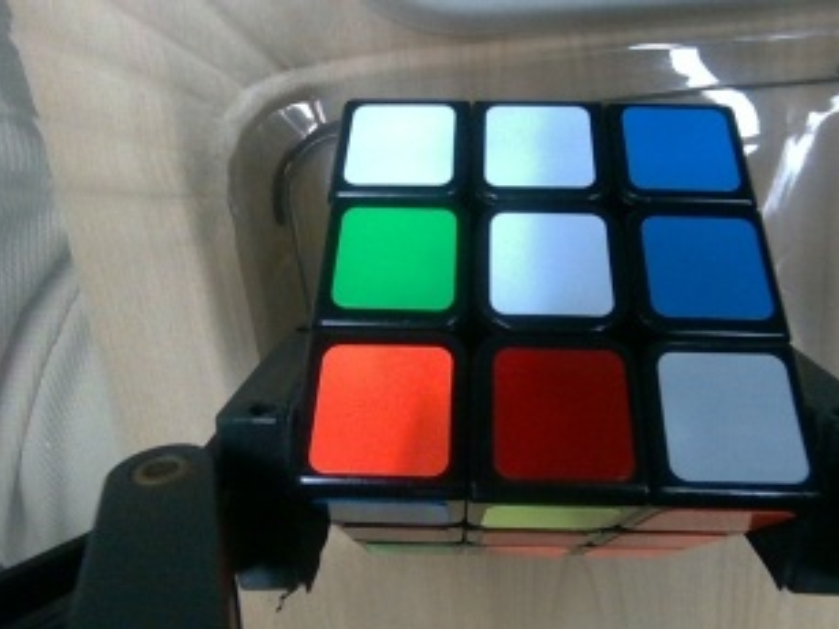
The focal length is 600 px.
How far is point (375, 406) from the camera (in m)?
0.069
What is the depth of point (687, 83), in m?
0.149
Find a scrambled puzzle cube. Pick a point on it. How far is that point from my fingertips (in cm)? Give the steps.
Where the fingertips would meet: at (510, 362), depth ≈ 11.2 cm
Scrambled puzzle cube: at (547, 293), depth ≈ 7.5 cm
Forward = object depth - fingertip depth = 7.5 - 11.2 = -3.7 cm
Right of the fingertips ≈ 0.2 cm
Down from the fingertips ≈ -1.1 cm
Total distance = √(forward² + right² + down²) = √((-3.7)² + 0.2² + (-1.1)²) = 3.9 cm
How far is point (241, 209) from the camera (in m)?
0.155
